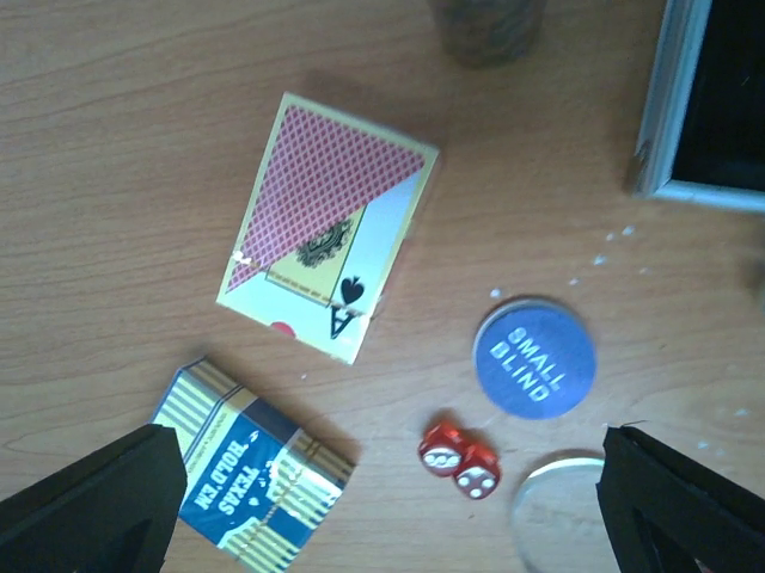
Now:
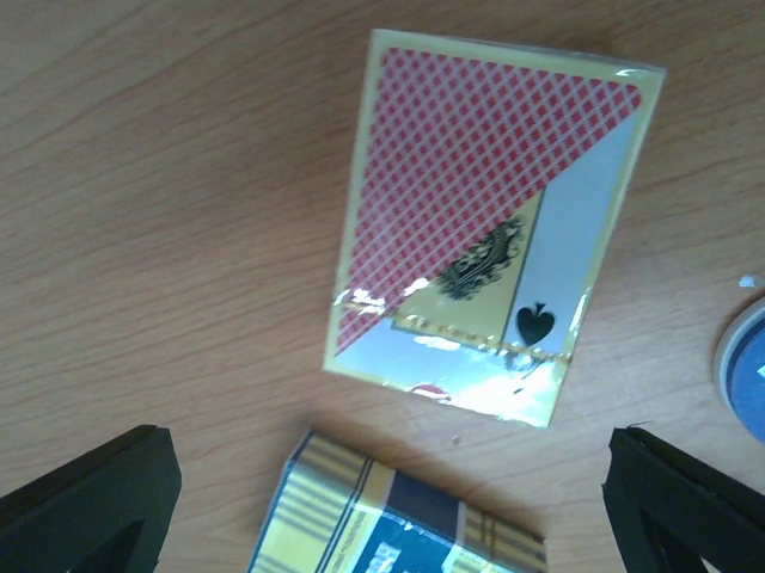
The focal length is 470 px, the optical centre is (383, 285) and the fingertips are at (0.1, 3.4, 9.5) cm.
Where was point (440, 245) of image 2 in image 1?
[301, 229]
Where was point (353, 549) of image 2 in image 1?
[212, 444]
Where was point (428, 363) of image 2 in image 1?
[284, 307]
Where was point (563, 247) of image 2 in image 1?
[373, 243]
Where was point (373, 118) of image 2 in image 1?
[275, 144]
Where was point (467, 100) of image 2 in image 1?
[330, 144]
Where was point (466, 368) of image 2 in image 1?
[307, 314]
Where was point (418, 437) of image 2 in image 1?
[278, 374]
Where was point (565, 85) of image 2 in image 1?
[385, 147]
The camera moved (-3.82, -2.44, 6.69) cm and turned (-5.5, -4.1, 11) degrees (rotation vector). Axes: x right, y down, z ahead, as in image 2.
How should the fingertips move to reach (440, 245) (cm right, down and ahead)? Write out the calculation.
Match in image 1: (301, 229)
Lens distortion: small
With the camera's turn undone = (301, 229) rotated by (5.5, 4.1, -11) degrees = (321, 197)
Disparity in x = 321 − 440 = -119 px
Pixels from centre = 321 − 383 = -62 px
Depth = (focal length × move right − pixels from centre × move ahead) / disparity = (470 × (-3.82) − (-62) × 6.69) / (-119) = (-1795.4 − (-414.78)) / (-119) = -1380.62 / (-119) = 11.6 cm
Right of the camera = (x − centre x) × depth / focal length = (440 − 383) × 11.6 / 470 = 1.4 cm
Down from the camera = (y − centre y) × depth / focal length = (245 − 285) × 11.6 / 470 = -1.0 cm
From the fingertips = (right, down, depth) − fingertips = (1.4, -1.0, 11.6) − (0.1, 3.4, 9.5) = (1.3, -4.4, 2.1) cm
If I closed now, would that point be between the fingertips? no
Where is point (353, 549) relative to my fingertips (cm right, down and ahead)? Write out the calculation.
Match in image 1: (212, 444)
Lens distortion: small
With the camera's turn undone = (212, 444) rotated by (5.5, 4.1, -11) degrees = (281, 417)
Disparity in y = 417 − 549 = -132 px
Pixels from centre = 417 − 285 = 132 px
Depth = (focal length × move down − pixels from centre × move ahead) / disparity = (470 × (-2.44) − 132 × 6.69) / (-132) = (-1146.8 − 883.08) / (-132) = -2029.88 / (-132) = 15.4 cm
Right of the camera ≈ -1.0 cm
Down from the camera ≈ 8.8 cm
From the fingertips = (right, down, depth) − fingertips = (-1.0, 8.8, 15.4) − (0.1, 3.4, 9.5) = (-1.1, 5.4, 5.9) cm
If I closed now, would that point be between the fingertips? no
